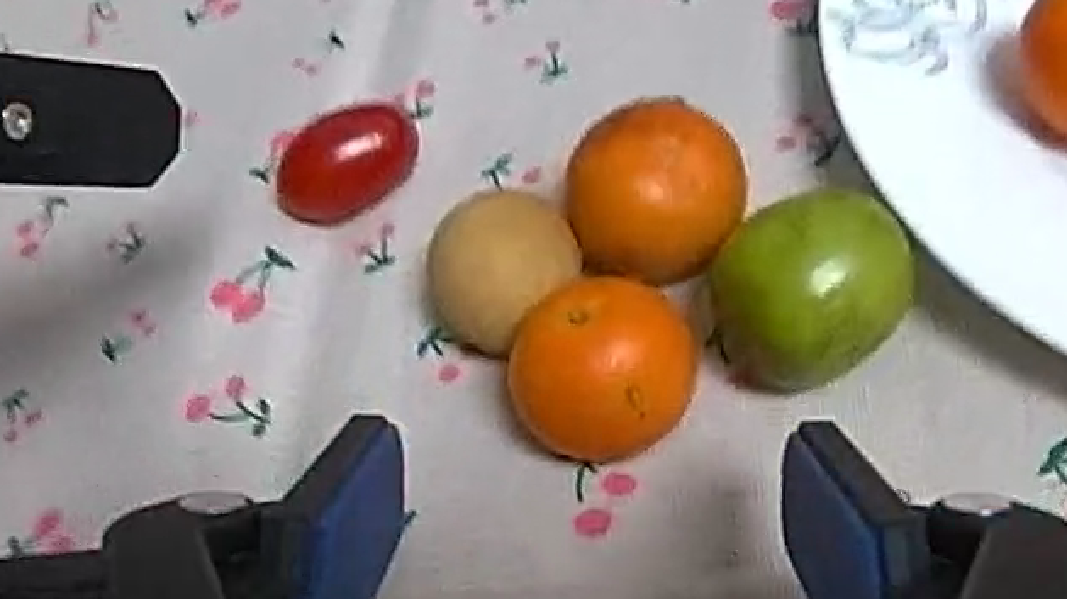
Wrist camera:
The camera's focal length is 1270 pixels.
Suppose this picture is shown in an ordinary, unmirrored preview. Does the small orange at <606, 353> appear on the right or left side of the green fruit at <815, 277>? Left.
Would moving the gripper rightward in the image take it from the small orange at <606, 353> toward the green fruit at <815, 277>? Yes.
